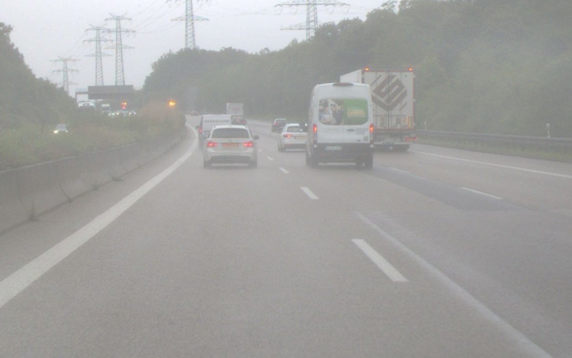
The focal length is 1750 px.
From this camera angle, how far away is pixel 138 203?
32572 mm

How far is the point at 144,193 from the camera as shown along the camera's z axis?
36.7 m

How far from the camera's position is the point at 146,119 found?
6250 centimetres

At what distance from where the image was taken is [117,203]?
3172 centimetres

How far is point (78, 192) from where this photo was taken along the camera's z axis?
3237 cm

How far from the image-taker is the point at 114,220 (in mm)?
26964
